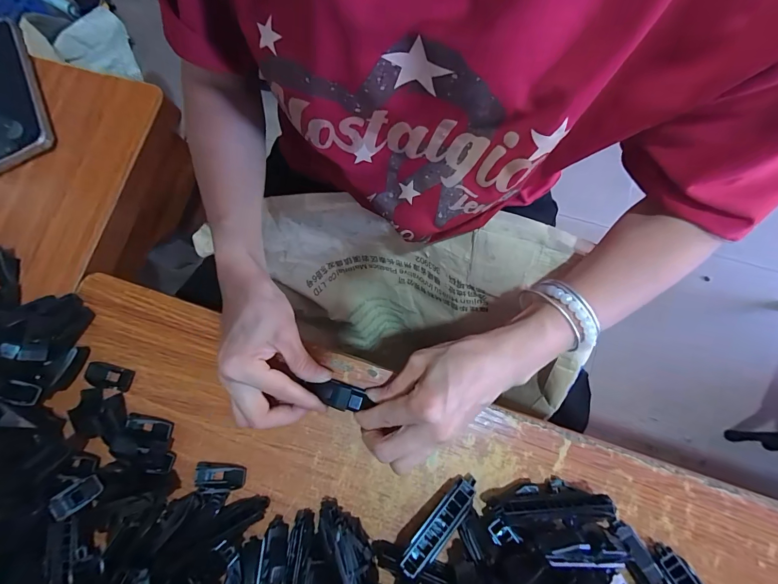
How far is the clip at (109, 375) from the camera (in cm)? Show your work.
Edge pixels: (85, 370), (132, 384)
Physical span ≈ 4.4 cm
Span in the image = √((132 − 85)² + (384 − 370)²) = 49 px
Focal length ≈ 350 px
Distance from the camera = focal length × physical span / span in the image = 350 × 4.4 / 49 = 31.4 cm
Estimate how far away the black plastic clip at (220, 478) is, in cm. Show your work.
Edge pixels: (194, 476), (246, 479)
Physical span ≈ 4.3 cm
Span in the image = √((246 − 194)² + (479 − 476)²) = 52 px
Distance from the camera = focal length × physical span / span in the image = 350 × 4.3 / 52 = 28.9 cm
